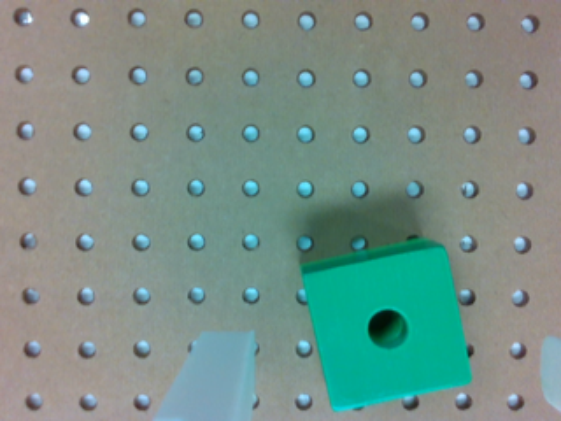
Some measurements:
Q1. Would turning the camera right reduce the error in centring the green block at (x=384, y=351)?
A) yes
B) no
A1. A)

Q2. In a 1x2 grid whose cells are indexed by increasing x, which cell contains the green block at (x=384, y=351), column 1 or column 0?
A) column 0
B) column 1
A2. B)

